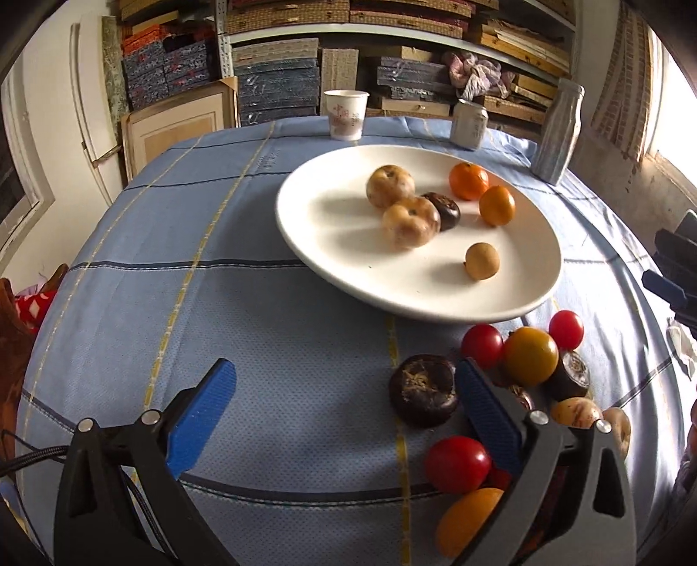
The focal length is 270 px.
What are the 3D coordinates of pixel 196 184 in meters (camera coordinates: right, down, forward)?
(-0.201, -0.139, 0.305)

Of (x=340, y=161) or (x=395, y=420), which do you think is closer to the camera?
(x=395, y=420)

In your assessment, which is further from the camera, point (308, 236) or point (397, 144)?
point (397, 144)

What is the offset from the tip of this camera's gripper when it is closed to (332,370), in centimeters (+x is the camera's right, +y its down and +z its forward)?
(-0.7, 1.4, 2.1)

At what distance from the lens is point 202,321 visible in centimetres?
17.0

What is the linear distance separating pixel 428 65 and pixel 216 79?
1.01 metres

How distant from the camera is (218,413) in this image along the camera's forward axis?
89 millimetres

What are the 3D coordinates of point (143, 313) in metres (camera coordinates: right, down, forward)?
(-0.162, 0.021, 0.170)

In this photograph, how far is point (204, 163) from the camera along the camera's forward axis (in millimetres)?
353

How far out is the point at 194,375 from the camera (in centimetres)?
14.4

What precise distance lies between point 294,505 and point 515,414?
0.11 metres

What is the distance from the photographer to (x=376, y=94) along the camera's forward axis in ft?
3.42

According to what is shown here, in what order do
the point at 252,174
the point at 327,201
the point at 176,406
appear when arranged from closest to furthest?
the point at 176,406
the point at 327,201
the point at 252,174

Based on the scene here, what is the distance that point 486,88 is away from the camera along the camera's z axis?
0.87 m

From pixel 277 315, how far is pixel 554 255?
0.23 meters

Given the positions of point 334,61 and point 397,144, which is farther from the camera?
point 334,61

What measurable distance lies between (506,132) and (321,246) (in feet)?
4.70

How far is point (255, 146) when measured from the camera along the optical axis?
394mm

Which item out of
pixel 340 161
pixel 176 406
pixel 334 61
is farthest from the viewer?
pixel 334 61

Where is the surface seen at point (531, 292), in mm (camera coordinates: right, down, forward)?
(134, 4, 158)

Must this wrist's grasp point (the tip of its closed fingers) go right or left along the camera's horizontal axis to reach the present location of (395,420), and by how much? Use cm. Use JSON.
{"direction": "right", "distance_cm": 2.8}

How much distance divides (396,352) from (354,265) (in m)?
0.07

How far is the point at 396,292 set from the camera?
0.575ft

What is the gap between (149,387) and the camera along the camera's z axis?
0.13m

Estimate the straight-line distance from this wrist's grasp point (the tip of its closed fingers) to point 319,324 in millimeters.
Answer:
46

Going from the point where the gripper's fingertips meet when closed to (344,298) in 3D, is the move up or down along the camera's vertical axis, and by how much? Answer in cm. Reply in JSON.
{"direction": "up", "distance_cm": 2.7}

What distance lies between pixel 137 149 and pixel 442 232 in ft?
4.72
